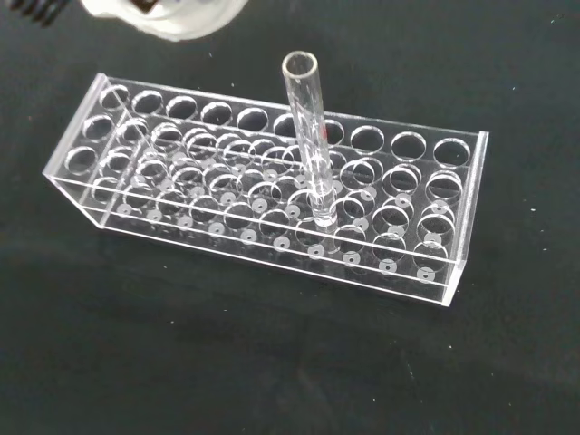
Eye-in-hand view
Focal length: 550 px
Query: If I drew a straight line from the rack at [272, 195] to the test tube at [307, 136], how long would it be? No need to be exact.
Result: 11 centimeters
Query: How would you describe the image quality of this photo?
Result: The photo is somewhat soft and grainy, but the main objects are clear enough to make out.
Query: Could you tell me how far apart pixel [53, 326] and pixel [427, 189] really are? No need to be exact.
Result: 26 centimeters
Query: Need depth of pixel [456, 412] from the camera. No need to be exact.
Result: 31 centimeters
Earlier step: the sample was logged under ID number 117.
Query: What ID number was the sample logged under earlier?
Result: 117
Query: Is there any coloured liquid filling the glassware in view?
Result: No, none
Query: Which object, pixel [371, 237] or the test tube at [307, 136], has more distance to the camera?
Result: Pixel [371, 237]
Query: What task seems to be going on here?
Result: Placing or removing a test tube
